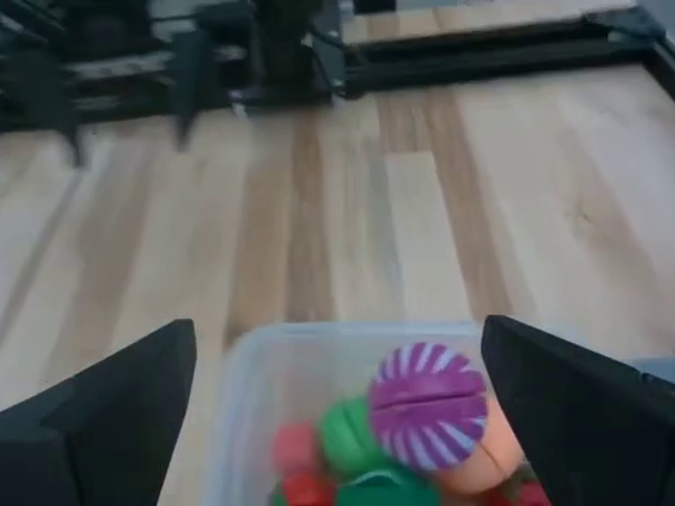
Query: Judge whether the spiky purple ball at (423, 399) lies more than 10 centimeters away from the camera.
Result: Yes.
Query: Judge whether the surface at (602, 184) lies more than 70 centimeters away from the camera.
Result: No.
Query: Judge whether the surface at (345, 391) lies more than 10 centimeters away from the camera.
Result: Yes.
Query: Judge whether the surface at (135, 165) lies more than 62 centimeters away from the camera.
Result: No.
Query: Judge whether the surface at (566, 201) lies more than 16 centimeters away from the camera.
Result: Yes.
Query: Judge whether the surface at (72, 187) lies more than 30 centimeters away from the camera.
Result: Yes.
